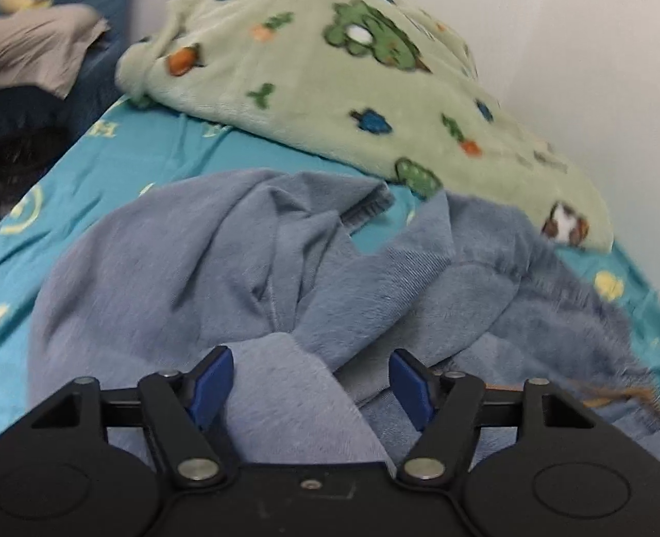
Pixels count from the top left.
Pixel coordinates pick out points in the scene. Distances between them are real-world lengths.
Pixel x=475, y=337 lies at a distance from pixel x=249, y=182 of about 21.4 centimeters.
The camera sees pixel x=81, y=205 at a depth of 32.4 centimeters.
Between pixel x=503, y=523 and pixel x=252, y=319, the more distant from the lens is pixel x=252, y=319.
The scene depth at pixel x=475, y=337 is 27.6 centimeters.
The z-distance from the camera to pixel x=447, y=407 is 8.1 centimeters.
Pixel x=503, y=523 lies at a distance from pixel x=81, y=205 of about 40.5 centimeters.
